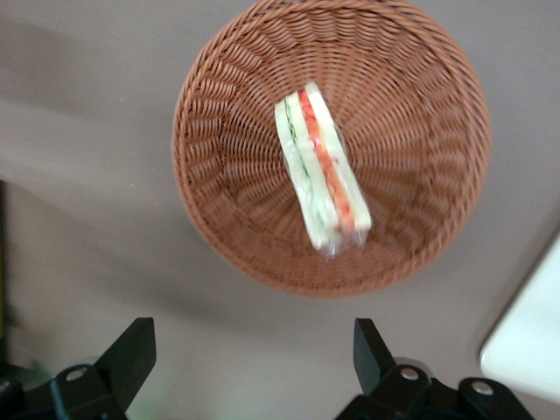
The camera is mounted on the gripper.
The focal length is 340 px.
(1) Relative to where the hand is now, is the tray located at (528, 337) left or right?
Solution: Right
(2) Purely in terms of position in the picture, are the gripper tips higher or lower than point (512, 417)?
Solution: Higher
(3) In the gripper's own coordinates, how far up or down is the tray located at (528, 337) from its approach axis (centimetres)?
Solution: Down 13.6 centimetres
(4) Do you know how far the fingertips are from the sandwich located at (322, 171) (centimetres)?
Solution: 15.6 centimetres
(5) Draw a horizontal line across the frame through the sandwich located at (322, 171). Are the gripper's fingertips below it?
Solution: Yes
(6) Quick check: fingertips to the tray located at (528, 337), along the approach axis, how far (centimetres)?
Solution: 22.5 centimetres
